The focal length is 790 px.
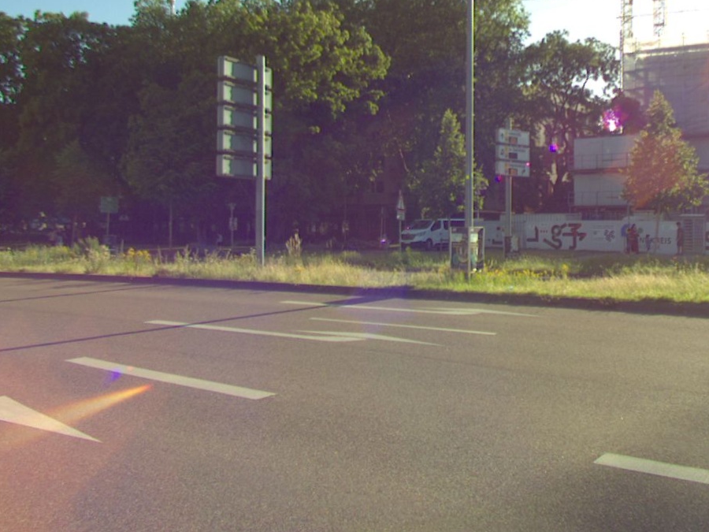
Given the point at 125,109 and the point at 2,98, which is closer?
the point at 125,109

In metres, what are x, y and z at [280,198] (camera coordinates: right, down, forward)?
(-4.39, -4.08, 48.66)

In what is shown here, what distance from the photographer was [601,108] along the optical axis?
7087 centimetres

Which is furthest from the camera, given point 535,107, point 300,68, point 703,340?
point 535,107

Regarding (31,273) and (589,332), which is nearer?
(589,332)

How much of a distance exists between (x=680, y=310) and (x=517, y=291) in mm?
3379

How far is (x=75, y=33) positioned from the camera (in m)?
60.8

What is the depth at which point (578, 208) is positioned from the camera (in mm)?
60142

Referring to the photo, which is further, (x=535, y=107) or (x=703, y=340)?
(x=535, y=107)

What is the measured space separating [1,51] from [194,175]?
3458 centimetres

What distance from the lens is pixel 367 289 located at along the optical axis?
48.5 ft

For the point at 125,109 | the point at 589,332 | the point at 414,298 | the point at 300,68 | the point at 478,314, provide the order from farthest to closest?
the point at 125,109, the point at 300,68, the point at 414,298, the point at 478,314, the point at 589,332

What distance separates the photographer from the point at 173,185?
1747 inches

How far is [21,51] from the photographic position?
69.4 meters

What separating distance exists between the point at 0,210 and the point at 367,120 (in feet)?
89.5

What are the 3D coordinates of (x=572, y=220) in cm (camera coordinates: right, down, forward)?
(1671, -335, 5872)

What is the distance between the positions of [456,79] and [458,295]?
159 feet

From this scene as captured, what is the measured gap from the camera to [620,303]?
38.5 feet

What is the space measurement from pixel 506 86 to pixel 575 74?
20.6 ft

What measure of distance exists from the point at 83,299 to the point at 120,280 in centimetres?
385

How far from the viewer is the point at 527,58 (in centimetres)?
7351

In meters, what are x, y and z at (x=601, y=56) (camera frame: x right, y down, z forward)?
(24.39, -20.04, 74.24)

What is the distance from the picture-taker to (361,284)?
52.1ft
